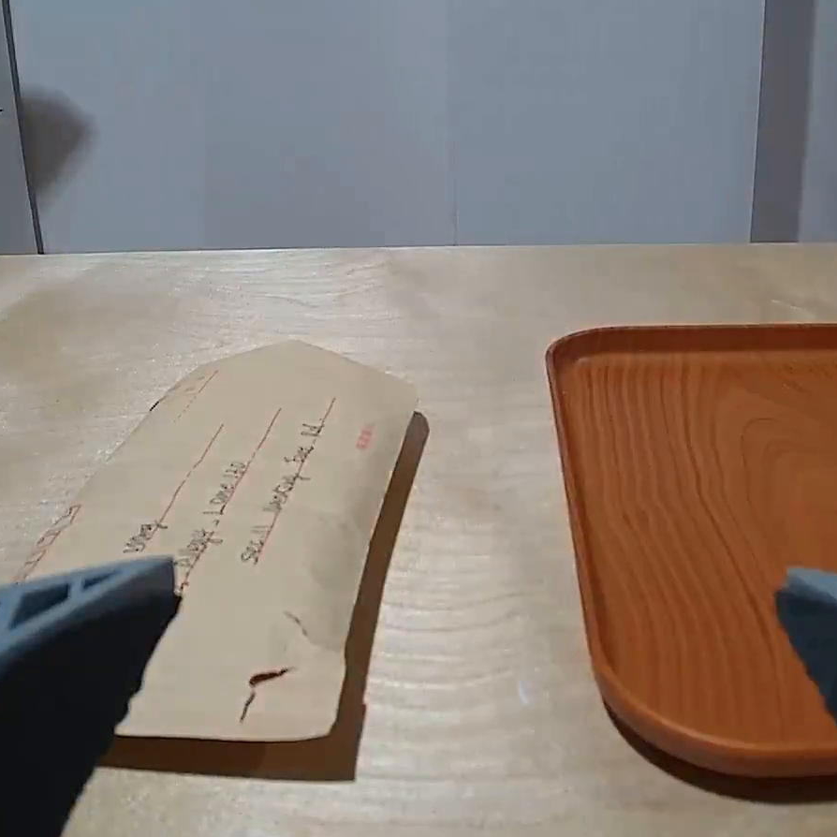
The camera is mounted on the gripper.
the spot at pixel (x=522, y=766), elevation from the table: 0.000 m
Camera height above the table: 0.148 m
